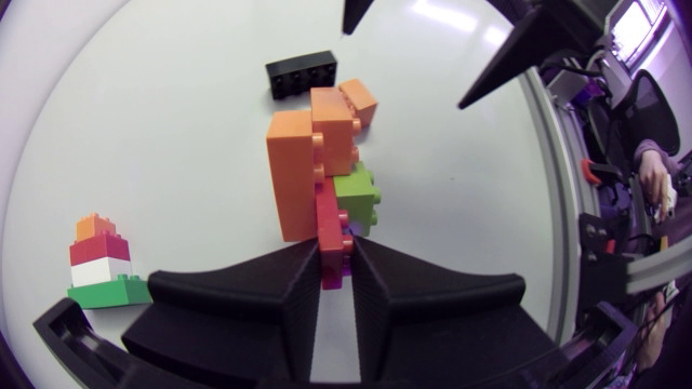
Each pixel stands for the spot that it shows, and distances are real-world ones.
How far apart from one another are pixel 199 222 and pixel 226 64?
17.4 centimetres

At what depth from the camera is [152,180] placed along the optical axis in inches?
6.93

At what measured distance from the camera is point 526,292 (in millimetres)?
162

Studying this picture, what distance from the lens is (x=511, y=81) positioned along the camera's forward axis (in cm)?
27.7

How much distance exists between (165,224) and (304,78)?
0.17 m

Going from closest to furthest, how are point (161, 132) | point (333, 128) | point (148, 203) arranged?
1. point (333, 128)
2. point (148, 203)
3. point (161, 132)

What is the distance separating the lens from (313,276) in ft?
0.30

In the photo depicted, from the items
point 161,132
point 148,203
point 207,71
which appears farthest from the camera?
point 207,71

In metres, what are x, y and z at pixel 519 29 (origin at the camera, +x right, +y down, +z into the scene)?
(0.086, -0.068, 0.074)

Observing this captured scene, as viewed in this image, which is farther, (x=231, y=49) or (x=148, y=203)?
(x=231, y=49)

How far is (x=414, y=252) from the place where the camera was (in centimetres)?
17.4

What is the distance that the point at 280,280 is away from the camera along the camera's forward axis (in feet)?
0.20

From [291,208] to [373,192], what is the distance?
0.05m

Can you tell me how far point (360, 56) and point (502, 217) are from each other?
0.23m

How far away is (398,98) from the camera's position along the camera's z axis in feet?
0.76

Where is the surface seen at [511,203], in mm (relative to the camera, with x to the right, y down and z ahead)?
(177, 28, 198)

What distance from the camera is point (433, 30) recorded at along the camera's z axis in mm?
297

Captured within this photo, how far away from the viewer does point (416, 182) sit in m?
0.20

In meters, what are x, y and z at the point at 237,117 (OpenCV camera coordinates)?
(-0.088, -0.053, 0.207)

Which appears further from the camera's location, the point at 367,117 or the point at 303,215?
the point at 367,117

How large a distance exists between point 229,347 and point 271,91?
8.03 inches

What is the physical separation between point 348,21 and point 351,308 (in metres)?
0.18
